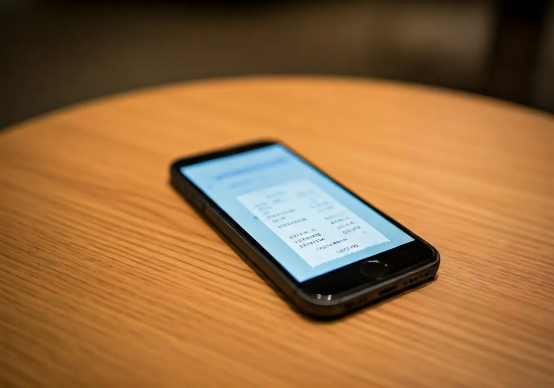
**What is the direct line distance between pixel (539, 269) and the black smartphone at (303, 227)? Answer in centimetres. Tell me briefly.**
Between pixel (539, 269) and the black smartphone at (303, 227), the distance is 10.6 centimetres.

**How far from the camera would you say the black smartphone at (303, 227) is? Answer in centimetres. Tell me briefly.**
Relative to the camera, the black smartphone at (303, 227) sits at a depth of 39.2 centimetres.

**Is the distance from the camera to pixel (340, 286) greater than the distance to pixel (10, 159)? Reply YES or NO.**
NO

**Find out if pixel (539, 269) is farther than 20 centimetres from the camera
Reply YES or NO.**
YES

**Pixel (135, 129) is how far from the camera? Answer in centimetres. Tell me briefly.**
The range from the camera to pixel (135, 129) is 49.6 centimetres.

